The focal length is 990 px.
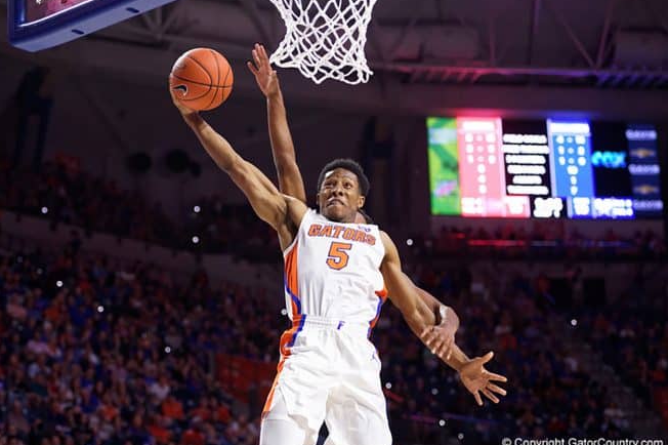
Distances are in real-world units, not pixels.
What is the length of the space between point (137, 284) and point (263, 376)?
2.64 m

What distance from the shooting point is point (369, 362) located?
4366 mm

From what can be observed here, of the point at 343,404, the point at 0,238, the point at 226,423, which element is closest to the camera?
the point at 343,404

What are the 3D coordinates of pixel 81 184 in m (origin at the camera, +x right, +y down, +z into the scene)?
(-4.49, -0.68, 17.53)

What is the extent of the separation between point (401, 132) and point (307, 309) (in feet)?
53.4

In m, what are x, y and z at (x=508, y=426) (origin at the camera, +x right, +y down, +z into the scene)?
(2.25, 2.62, 12.70)

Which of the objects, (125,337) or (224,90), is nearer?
(224,90)

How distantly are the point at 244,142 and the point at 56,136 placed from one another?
378cm

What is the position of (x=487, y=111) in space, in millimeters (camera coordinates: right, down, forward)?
(2906, -2109, 18736)

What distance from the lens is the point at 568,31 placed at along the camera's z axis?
17.0m

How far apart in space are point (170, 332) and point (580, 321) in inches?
301

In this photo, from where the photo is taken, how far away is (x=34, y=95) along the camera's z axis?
59.8 ft

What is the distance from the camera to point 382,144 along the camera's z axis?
2046cm

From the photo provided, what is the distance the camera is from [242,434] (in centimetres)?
1207

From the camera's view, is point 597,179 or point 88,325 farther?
point 597,179

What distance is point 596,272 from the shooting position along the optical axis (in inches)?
784

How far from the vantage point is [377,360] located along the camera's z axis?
4.42m

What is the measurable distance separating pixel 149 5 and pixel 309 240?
1683 mm

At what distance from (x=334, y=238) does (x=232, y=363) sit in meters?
10.0

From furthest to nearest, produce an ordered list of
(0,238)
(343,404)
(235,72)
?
(235,72)
(0,238)
(343,404)

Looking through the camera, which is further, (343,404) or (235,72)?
(235,72)

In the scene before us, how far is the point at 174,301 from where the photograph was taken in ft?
51.3

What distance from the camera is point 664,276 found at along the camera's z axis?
63.8ft
